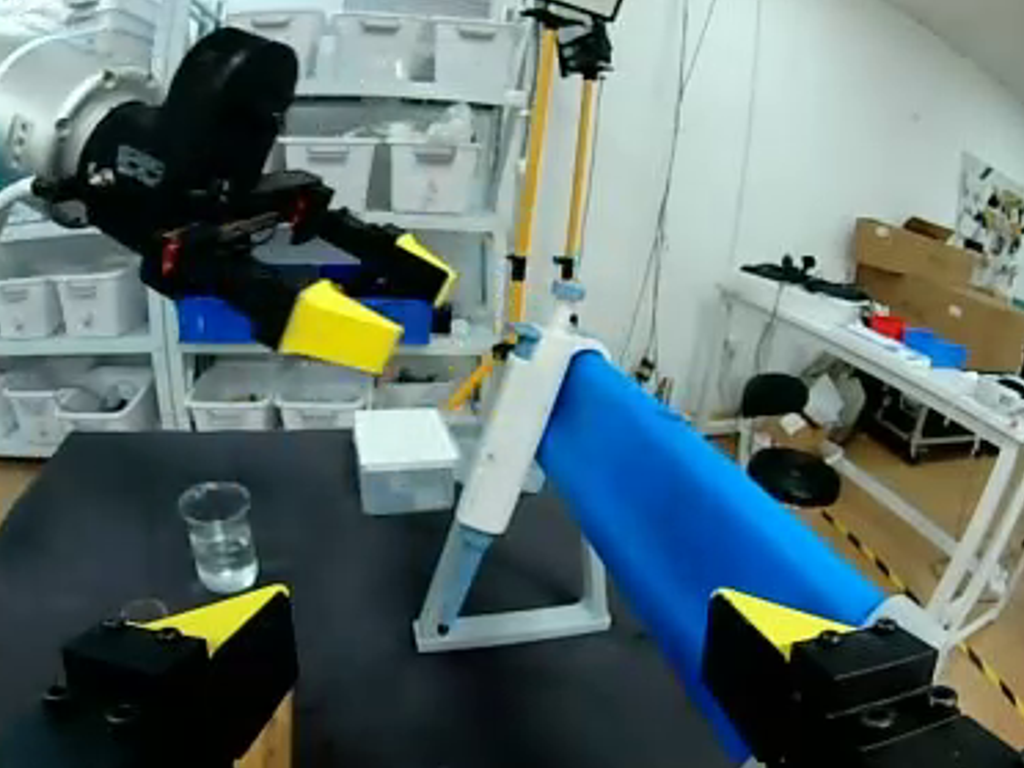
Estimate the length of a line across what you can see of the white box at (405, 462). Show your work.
Physical size ≈ 10.0 cm
Edges: (359, 462), (455, 462)
Size in the image = 455 − 359 = 96 px
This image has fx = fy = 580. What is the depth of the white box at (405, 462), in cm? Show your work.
Distance = focal length × physical size / size in the image = 580 × 10.0 / 96 = 60.4 cm
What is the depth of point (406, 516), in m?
0.61
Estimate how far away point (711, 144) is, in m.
2.45
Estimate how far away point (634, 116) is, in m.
2.31
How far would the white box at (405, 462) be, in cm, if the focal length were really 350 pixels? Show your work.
Distance = focal length × physical size / size in the image = 350 × 10.0 / 96 = 36.5 cm
